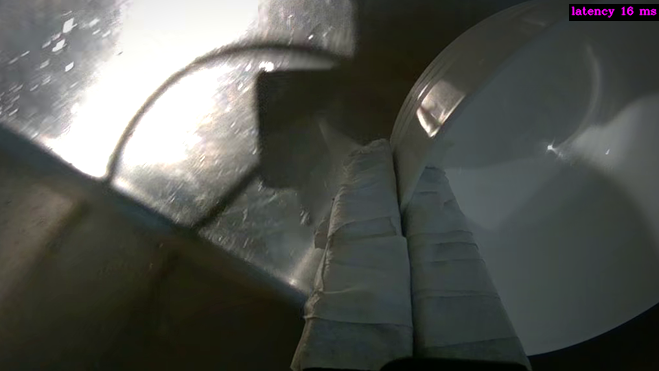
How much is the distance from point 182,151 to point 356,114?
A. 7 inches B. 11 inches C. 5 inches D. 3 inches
D
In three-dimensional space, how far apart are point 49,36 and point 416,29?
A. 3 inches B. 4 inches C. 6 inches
C
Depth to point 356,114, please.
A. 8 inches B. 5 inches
A
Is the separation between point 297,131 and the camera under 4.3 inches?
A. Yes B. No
B
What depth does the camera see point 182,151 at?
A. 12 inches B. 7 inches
B
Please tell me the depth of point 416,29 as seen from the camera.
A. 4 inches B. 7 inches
B
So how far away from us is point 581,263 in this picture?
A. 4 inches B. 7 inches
B
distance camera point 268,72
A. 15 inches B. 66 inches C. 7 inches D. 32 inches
C
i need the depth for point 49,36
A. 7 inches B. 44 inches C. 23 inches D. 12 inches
A
